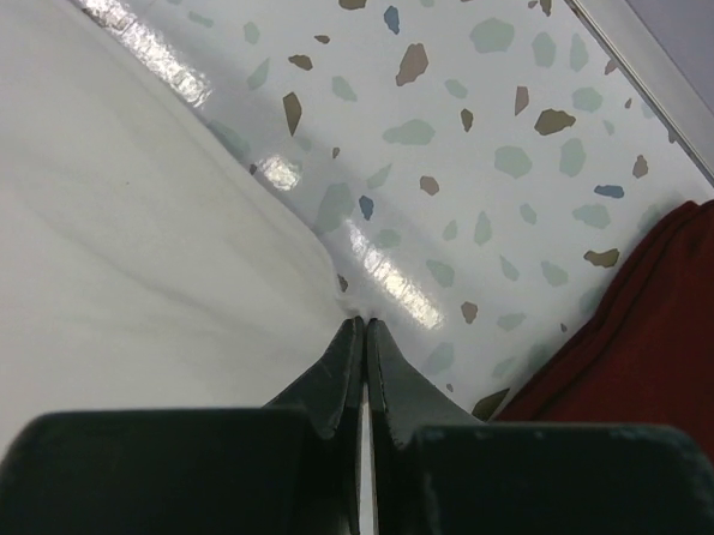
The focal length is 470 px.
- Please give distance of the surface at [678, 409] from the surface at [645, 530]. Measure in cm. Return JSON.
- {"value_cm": 25.3}
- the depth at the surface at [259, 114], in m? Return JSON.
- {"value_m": 0.213}
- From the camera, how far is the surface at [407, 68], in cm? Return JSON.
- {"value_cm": 21.7}
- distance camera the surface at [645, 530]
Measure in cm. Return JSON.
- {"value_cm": 2.8}
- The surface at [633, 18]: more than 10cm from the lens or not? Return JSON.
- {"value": true}
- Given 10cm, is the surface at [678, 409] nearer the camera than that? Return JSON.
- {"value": false}
